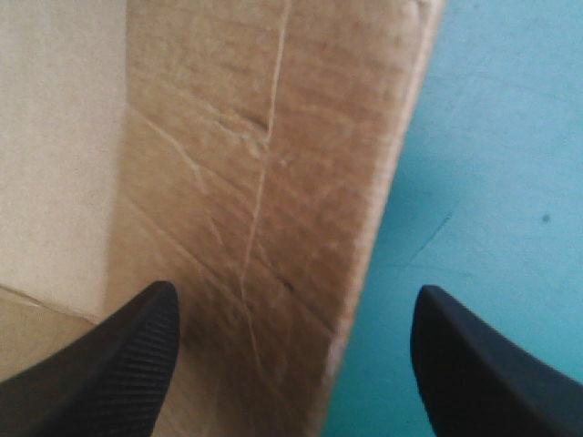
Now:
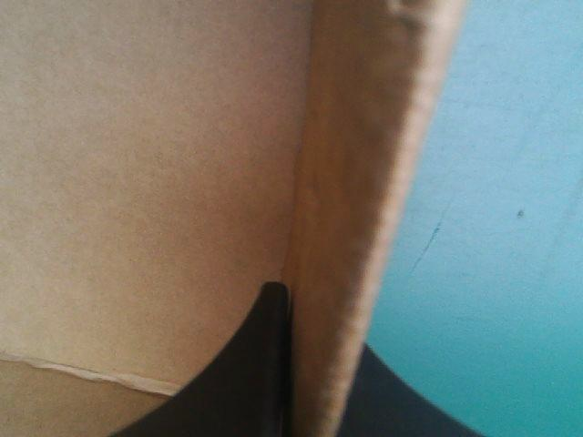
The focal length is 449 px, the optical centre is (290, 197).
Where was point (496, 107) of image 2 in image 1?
[538, 96]
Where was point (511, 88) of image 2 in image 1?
[559, 76]
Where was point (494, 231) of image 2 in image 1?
[510, 233]
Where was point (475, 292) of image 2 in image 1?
[477, 295]
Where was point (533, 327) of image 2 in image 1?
[535, 345]
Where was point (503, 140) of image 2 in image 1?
[539, 134]
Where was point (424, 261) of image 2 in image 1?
[426, 251]
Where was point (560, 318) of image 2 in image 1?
[568, 341]
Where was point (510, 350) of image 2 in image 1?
hidden
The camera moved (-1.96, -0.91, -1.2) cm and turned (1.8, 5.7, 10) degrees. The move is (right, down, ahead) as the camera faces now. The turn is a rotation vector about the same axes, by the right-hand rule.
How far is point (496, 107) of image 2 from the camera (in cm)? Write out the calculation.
Same point in image 1: (538, 96)
Lens distortion: small
Corrected for the turn = (538, 96) rotated by (-1.8, -5.7, -10) degrees = (463, 79)
Shift in x = 463 - 496 = -33 px
Pixels from centre = 463 - 290 = 173 px
Depth = (focal length · move right - pixels from centre · move ahead) / shift = (449 · (-1.96) - 173 · (-1.2)) / (-33) = (-880.04 - (-207.6)) / (-33) = -672.44 / (-33) = 20.4 cm
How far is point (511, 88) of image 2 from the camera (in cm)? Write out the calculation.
Same point in image 1: (559, 76)
Lens distortion: small
Corrected for the turn = (559, 76) rotated by (-1.8, -5.7, -10) degrees = (478, 58)
Shift in x = 478 - 511 = -33 px
Pixels from centre = 478 - 290 = 188 px
Depth = (focal length · move right - pixels from centre · move ahead) / shift = (449 · (-1.96) - 188 · (-1.2)) / (-33) = (-880.04 - (-225.6)) / (-33) = -654.44 / (-33) = 19.8 cm
